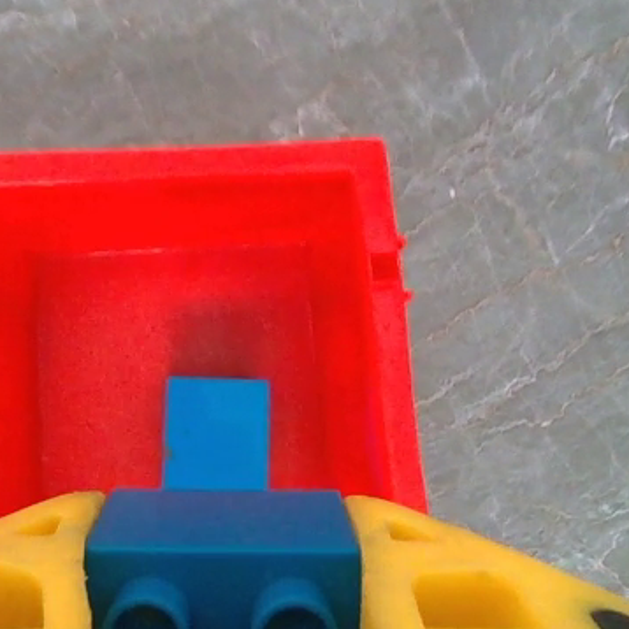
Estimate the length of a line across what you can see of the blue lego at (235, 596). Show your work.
Physical span: about 2.7 cm
Edges: (88, 596), (361, 596)
Span in pixels = 361 - 88 = 273 px
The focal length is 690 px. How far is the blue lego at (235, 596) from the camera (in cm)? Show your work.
Distance = focal length * physical span / span in pixels = 690 * 2.7 / 273 = 6.8 cm
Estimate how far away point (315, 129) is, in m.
0.263
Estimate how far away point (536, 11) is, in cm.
27.7
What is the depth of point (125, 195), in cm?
18.4
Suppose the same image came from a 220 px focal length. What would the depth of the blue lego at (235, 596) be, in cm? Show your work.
Distance = focal length * physical span / span in pixels = 220 * 2.7 / 273 = 2.2 cm
